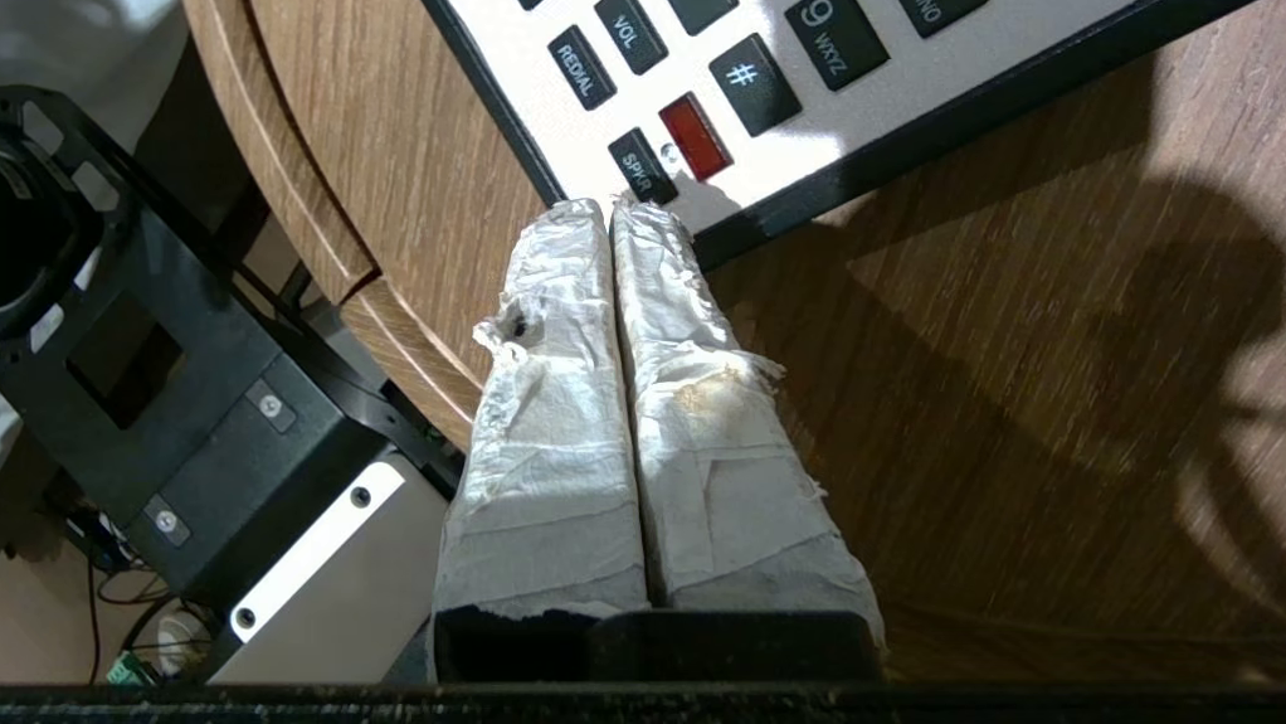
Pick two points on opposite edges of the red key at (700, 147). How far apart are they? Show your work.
True span ≈ 1.5 cm
Opposite edges: (673, 102), (716, 173)
Apparent span = √((716 - 673)² + (173 - 102)²) = 83 px
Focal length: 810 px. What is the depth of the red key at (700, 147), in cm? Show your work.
Depth = focal length × true span / apparent span = 810 × 1.5 / 83 = 14.6 cm
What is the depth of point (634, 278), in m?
0.105
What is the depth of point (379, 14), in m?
0.209
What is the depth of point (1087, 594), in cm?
17.2
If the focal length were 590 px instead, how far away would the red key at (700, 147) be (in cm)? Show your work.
Depth = focal length × true span / apparent span = 590 × 1.5 / 83 = 10.7 cm
